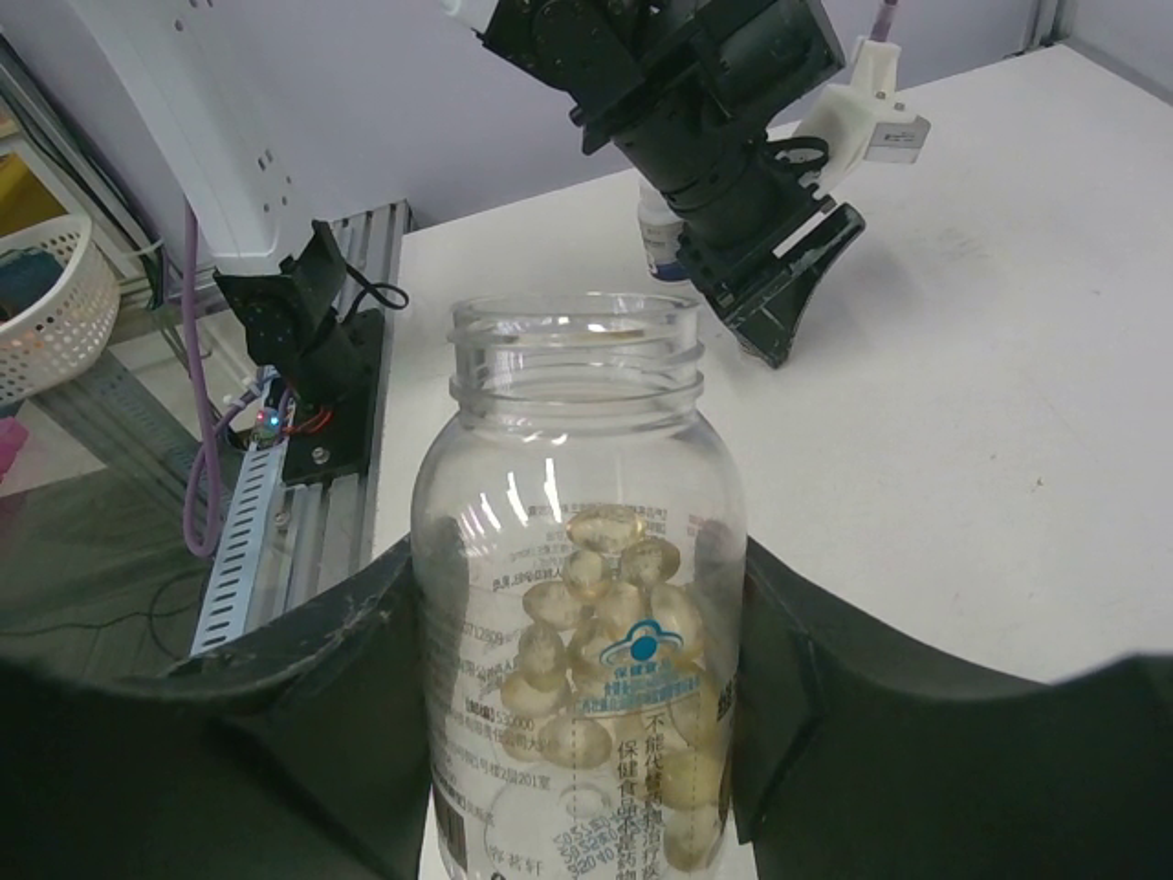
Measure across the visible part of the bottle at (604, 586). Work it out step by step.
True span: about 4.7 cm
Opposite edges: (422, 586), (741, 586)
Span in the image = 741 - 422 = 319 px
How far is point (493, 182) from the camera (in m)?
0.82
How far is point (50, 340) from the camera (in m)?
0.68
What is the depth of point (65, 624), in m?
0.92
